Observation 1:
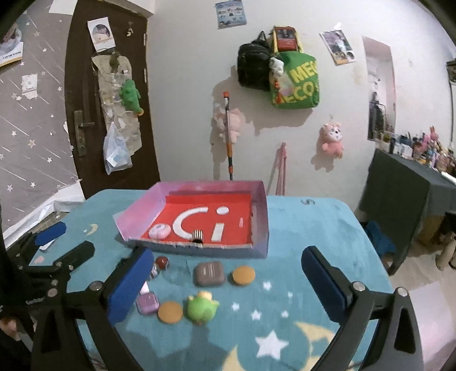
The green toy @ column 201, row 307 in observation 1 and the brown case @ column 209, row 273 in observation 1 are 7.4 centimetres apart.
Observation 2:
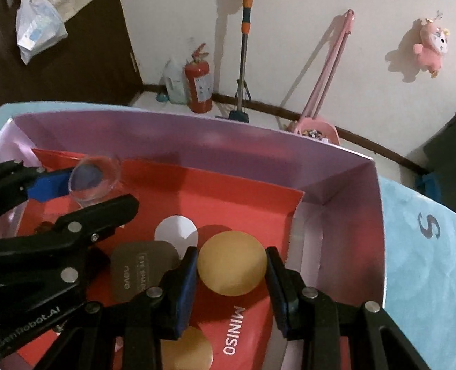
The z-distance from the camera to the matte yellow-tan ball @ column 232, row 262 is 10.7 centimetres.
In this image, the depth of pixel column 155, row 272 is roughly 11.6 centimetres.
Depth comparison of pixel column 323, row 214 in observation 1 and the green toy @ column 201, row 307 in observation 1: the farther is pixel column 323, row 214 in observation 1.
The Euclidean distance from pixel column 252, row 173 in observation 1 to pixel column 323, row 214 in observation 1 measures 99.3 centimetres.
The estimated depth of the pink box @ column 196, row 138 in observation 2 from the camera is 11.9 centimetres.
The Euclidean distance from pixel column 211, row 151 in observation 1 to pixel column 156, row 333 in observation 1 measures 132.1 centimetres.
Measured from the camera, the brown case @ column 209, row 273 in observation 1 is 27.4 centimetres away.
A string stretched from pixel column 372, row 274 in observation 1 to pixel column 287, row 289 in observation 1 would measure 17.5 centimetres.
